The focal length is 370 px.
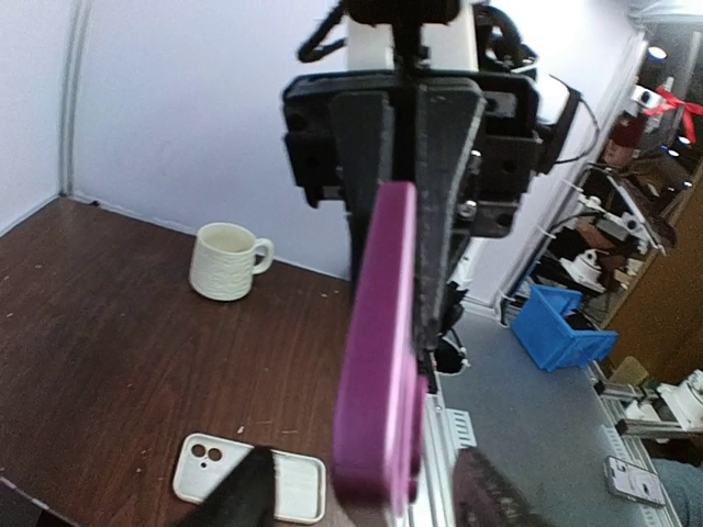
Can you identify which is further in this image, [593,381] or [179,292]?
[593,381]

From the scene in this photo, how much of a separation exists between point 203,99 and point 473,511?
700 millimetres

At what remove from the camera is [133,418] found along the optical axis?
32.7 centimetres

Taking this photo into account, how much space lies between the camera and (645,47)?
0.478 m

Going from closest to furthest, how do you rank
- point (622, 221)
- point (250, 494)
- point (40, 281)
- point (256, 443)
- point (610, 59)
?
point (250, 494)
point (256, 443)
point (40, 281)
point (610, 59)
point (622, 221)

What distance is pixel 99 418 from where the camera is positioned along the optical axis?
30.8 cm

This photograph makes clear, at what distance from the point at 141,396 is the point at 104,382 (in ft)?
0.163

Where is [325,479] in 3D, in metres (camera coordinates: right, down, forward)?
(-0.038, 0.217, 0.352)

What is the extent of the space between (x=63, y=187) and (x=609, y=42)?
3.788 ft

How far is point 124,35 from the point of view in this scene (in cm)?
49.4

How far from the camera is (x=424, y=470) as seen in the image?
40.6 centimetres

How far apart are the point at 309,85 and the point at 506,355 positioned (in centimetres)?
66.7

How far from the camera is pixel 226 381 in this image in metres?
0.420

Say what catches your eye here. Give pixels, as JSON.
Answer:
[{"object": "white phone case", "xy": [220, 467]}]

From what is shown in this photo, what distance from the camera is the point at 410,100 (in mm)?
116

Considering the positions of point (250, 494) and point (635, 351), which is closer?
point (250, 494)

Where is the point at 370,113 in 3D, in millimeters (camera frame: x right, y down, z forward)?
(3, -50, 108)

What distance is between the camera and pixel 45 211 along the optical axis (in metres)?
0.531
